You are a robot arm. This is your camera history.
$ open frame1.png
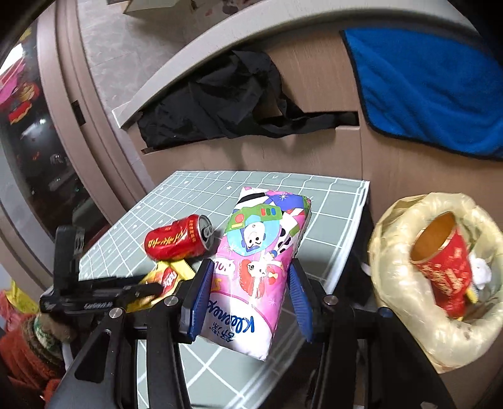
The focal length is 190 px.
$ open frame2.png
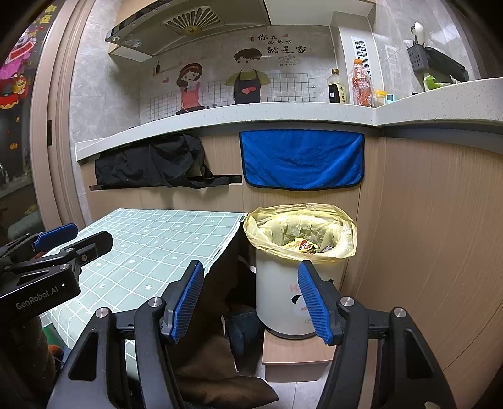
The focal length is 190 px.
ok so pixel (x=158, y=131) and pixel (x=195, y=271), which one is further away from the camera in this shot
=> pixel (x=158, y=131)
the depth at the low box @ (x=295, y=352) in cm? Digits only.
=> 40.8
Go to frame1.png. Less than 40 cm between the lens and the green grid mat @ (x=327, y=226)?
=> Yes.
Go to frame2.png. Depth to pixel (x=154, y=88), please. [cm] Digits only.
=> 106.7
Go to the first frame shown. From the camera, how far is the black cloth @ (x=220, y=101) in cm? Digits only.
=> 35.8
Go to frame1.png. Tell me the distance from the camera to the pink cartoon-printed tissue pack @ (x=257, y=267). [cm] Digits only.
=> 10.2
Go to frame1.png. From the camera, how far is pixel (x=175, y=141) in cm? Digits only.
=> 54.3
